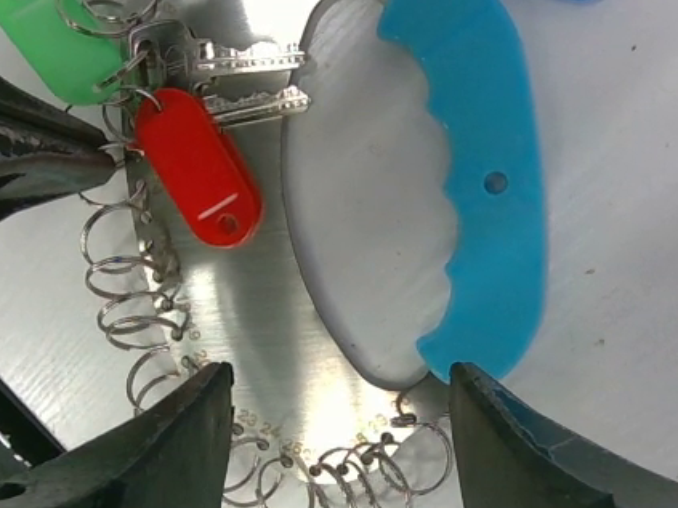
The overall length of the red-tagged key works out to 4.9 cm.
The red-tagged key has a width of 2.3 cm.
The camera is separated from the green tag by 17.7 cm.
